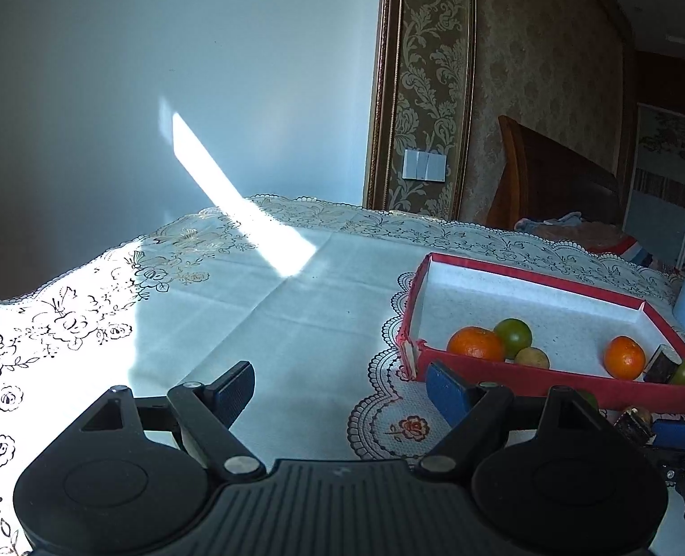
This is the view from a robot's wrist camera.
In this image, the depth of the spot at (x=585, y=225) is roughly 1320 millimeters.
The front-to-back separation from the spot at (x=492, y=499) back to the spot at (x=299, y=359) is 190 millimeters.
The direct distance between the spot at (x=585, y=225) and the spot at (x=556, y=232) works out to 446 millimeters.
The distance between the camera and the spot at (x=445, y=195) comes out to 1073 millimeters.
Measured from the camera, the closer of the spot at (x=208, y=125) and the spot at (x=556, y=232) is the spot at (x=208, y=125).
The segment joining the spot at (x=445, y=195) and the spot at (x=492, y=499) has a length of 1123 millimeters.
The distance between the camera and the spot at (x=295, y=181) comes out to 891 millimeters.
